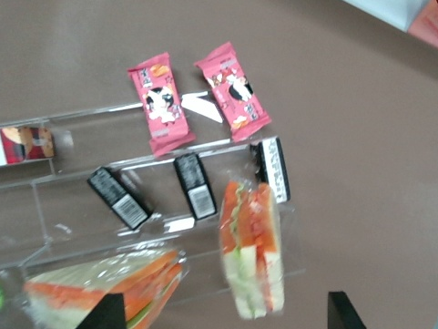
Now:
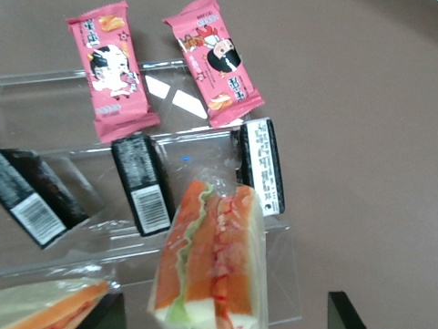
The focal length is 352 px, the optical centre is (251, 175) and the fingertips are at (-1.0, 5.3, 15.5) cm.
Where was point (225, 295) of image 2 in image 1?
[261, 245]
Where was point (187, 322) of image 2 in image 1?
[240, 260]
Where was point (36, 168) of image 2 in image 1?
[123, 177]
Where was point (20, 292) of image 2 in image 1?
[126, 256]
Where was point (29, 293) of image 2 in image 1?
[133, 256]
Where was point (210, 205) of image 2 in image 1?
[244, 197]
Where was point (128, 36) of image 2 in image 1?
[172, 79]
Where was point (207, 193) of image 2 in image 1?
[240, 189]
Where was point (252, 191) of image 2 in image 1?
[268, 187]
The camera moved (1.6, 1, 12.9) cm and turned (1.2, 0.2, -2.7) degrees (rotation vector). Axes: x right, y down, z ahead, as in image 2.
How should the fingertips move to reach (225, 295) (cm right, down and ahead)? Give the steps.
Match in image 1: (261, 245)
Lens distortion: small
Corrected for the turn = (261, 245) rotated by (-1.2, -0.2, 2.7) degrees = (256, 253)
Parallax in y = 253 − 295 = -42 px
Pixels from centre = 253 − 175 = 78 px
Depth = (focal length × move down − pixels from centre × move ahead) / parallax = (352 × 1 − 78 × 12.9) / (-42) = (352 − 1006.2) / (-42) = -654.2 / (-42) = 15.6 cm
Right of the camera = (x − centre x) × depth / focal length = (225 − 251) × 15.6 / 352 = -1.2 cm
Down from the camera = (y − centre y) × depth / focal length = (295 − 175) × 15.6 / 352 = 5.3 cm
From the fingertips = (right, down, depth) − fingertips = (-1.2, 5.3, 15.6) − (-1.0, 5.3, 15.5) = (-0.2, 0.0, 0.1) cm
Between the fingers? yes
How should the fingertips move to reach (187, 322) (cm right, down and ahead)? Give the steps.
Match in image 1: (240, 260)
Lens distortion: small
Corrected for the turn = (240, 260) rotated by (-1.2, -0.2, 2.7) degrees = (235, 267)
Parallax in y = 267 − 322 = -55 px
Pixels from centre = 267 − 175 = 92 px
Depth = (focal length × move down − pixels from centre × move ahead) / parallax = (352 × 1 − 92 × 12.9) / (-55) = (352 − 1186.8) / (-55) = -834.8 / (-55) = 15.2 cm
Right of the camera = (x − centre x) × depth / focal length = (187 − 251) × 15.2 / 352 = -2.8 cm
Down from the camera = (y − centre y) × depth / focal length = (322 − 175) × 15.2 / 352 = 6.3 cm
From the fingertips = (right, down, depth) − fingertips = (-2.8, 6.3, 15.2) − (-1.0, 5.3, 15.5) = (-1.8, 1.0, -0.3) cm
Between the fingers? yes
